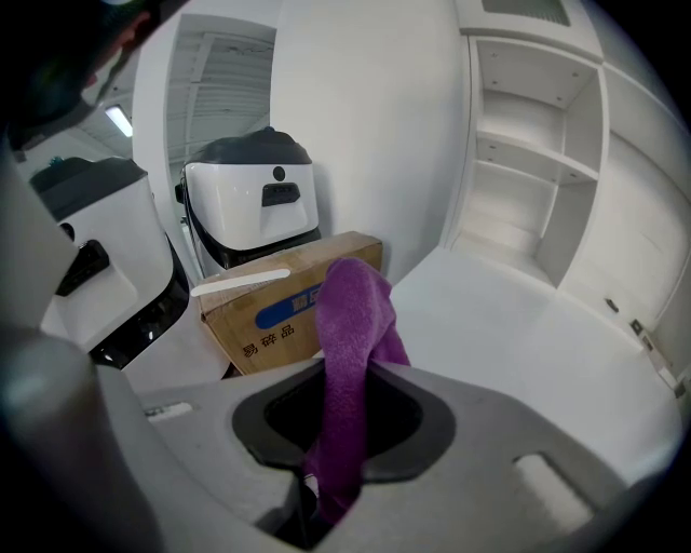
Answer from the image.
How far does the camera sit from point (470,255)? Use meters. Roughly 0.301 meters from the viewpoint.
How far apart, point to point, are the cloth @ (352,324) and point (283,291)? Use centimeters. About 30.6 centimeters apart.
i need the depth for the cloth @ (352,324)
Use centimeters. Depth: 9.8 centimeters.
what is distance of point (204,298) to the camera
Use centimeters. Estimated at 27.4 centimeters.
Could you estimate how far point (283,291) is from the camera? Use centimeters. Somewhere near 36.4 centimeters.
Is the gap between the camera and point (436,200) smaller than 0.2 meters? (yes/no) No
